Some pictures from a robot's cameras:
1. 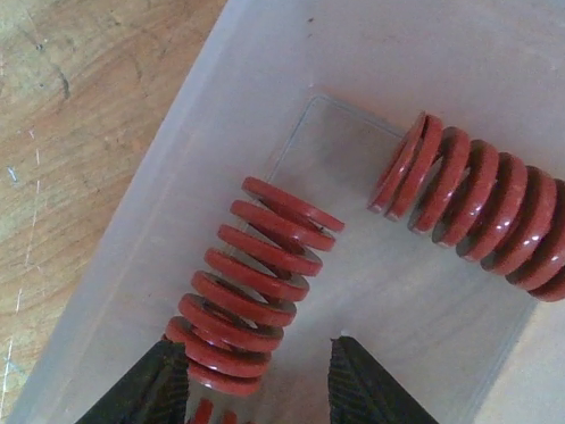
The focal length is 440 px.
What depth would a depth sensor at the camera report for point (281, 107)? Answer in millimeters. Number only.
139
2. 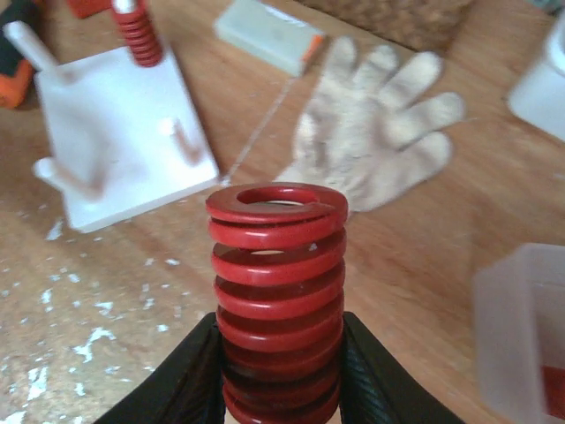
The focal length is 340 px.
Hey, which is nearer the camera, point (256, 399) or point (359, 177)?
point (256, 399)
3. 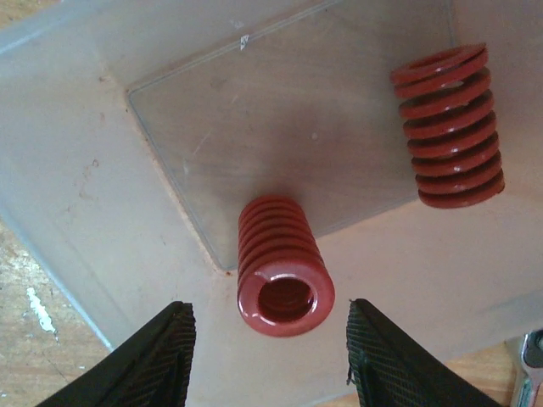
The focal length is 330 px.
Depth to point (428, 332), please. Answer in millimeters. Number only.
179
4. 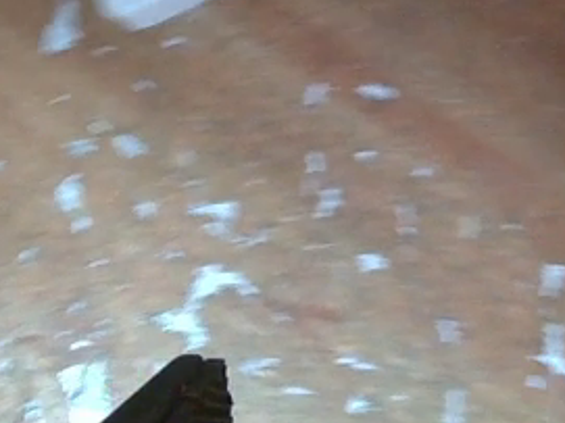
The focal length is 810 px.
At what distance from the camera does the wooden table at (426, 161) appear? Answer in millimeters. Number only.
231
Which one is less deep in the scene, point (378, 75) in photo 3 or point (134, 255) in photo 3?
point (378, 75) in photo 3
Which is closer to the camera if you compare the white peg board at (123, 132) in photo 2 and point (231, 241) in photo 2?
point (231, 241) in photo 2
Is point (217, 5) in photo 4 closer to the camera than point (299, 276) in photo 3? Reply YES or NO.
NO
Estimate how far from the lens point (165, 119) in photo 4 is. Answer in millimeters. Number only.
249
